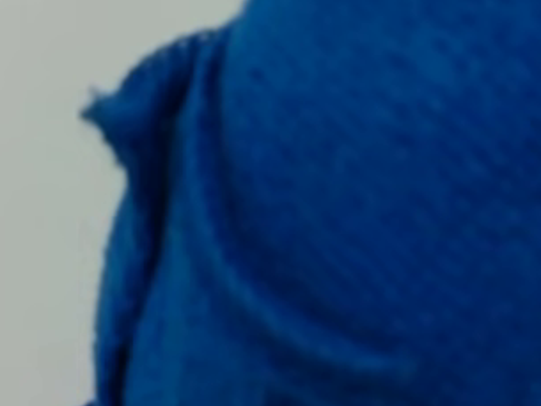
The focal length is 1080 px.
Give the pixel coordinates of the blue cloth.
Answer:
[481, 226]

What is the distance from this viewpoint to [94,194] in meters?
0.276

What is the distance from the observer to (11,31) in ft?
1.005

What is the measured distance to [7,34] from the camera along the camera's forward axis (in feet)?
1.006

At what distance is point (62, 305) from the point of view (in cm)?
27.4

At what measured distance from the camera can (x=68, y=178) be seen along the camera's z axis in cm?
28.2

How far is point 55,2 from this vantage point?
0.299 meters

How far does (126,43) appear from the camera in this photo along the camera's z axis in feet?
0.925
